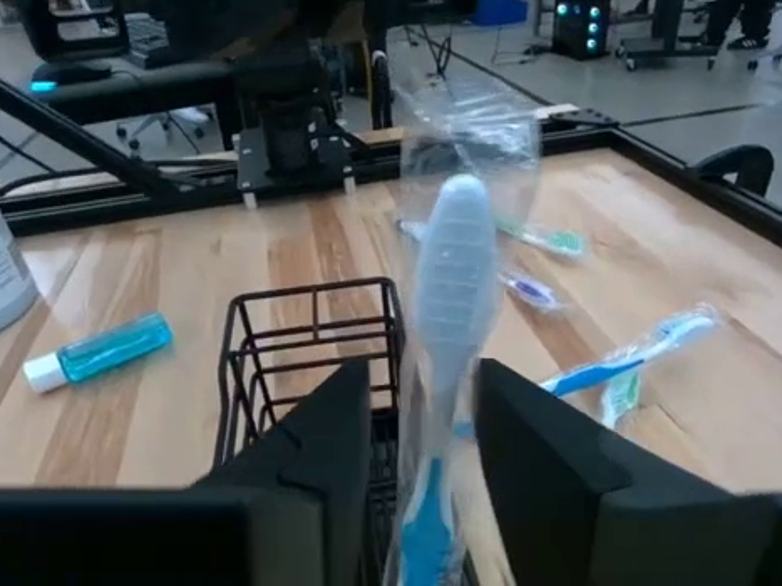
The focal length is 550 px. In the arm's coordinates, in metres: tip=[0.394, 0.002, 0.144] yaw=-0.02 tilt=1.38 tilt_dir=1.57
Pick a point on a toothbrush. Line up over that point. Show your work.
Toothbrush: pixel (457, 253)
Going straight down, the gripper lands at: (423, 378)
Gap right in the picture ≈ 0.008 m
Gap up in the picture ≈ 0.005 m
Picture right, in the arm's axes = (cos(yaw), sin(yaw)) = (cos(-0.02), sin(-0.02)) = (1.000, -0.020)
Picture up, in the arm's axes = (-sin(yaw), cos(yaw)) = (0.020, 1.000)
Move = gap right × picture right + gap up × picture up = 0.008 × (1.000, -0.020) + 0.005 × (0.020, 1.000) = (0.008, 0.005) m
New position = tip + move = (0.394, 0.002) + (0.008, 0.005) = (0.402, 0.007) m
Length of the move = √(0.008² + 0.005²) = 0.009 m
Lined up to begin with (within 0.02 m)? 0.009 < 0.02, so yes
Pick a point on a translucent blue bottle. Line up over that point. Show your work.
Translucent blue bottle: pixel (96, 354)
Going straight down, the gripper lands at: (423, 378)
Gap right in the picture ≈ -0.207 m
Gap up in the picture ≈ 0.196 m
Picture right, in the arm's axes = (cos(yaw), sin(yaw)) = (cos(-0.02), sin(-0.02)) = (1.000, -0.020)
Picture up, in the arm's axes = (-sin(yaw), cos(yaw)) = (0.020, 1.000)
Move = gap right × picture right + gap up × picture up = -0.207 × (1.000, -0.020) + 0.196 × (0.020, 1.000) = (-0.203, 0.200) m
New position = tip + move = (0.394, 0.002) + (-0.203, 0.200) = (0.191, 0.202) m
Length of the move = √((-0.203)² + 0.200²) = 0.285 m
Lined up to begin with (within 0.02 m)? 0.285 ≥ 0.02, so no
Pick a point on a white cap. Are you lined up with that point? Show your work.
White cap: pixel (44, 374)
Going straight down, the gripper lands at: (423, 378)
Gap right in the picture ≈ -0.236 m
Gap up in the picture ≈ 0.180 m
Picture right, in the arm's axes = (cos(yaw), sin(yaw)) = (cos(-0.02), sin(-0.02)) = (1.000, -0.020)
Picture up, in the arm's axes = (-sin(yaw), cos(yaw)) = (0.020, 1.000)
Move = gap right × picture right + gap up × picture up = -0.236 × (1.000, -0.020) + 0.180 × (0.020, 1.000) = (-0.232, 0.185) m
New position = tip + move = (0.394, 0.002) + (-0.232, 0.185) = (0.162, 0.187) m
Length of the move = √((-0.232)² + 0.185²) = 0.297 m
Lined up (within 0.02 m)? 0.297 ≥ 0.02, so no
